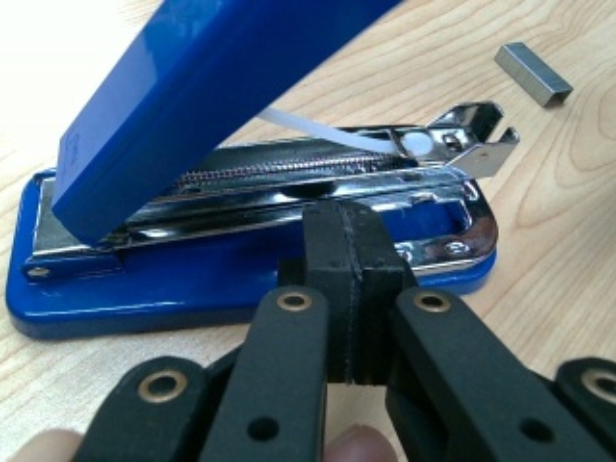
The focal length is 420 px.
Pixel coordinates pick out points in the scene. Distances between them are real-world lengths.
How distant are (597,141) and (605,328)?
0.089 meters

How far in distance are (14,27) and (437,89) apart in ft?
0.591

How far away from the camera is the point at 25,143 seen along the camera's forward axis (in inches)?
5.33

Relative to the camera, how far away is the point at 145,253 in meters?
0.107

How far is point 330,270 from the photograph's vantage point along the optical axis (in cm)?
6.7

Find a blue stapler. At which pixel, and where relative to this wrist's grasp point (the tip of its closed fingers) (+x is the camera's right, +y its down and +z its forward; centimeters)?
(253, 239), offset (-2.1, 0.0, 0.1)

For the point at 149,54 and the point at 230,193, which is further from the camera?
the point at 230,193

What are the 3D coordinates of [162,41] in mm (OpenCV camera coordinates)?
(-24, -31, 68)

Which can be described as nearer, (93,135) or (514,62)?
(93,135)

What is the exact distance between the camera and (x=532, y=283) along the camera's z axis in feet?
0.434

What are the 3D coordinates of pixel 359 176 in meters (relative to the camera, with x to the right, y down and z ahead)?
(0.013, -0.014, 0.104)

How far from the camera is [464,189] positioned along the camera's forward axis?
0.410 feet

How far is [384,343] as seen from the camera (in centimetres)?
7.1

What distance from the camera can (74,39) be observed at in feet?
0.555

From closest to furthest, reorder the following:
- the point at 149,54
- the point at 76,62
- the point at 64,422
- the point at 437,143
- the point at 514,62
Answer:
the point at 149,54 → the point at 64,422 → the point at 437,143 → the point at 76,62 → the point at 514,62

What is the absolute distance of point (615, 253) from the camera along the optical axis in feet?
0.473

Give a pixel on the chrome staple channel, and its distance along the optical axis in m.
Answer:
[310,174], 0.101 m

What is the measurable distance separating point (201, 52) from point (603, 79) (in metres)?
0.220

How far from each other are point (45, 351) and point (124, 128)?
6.5 cm
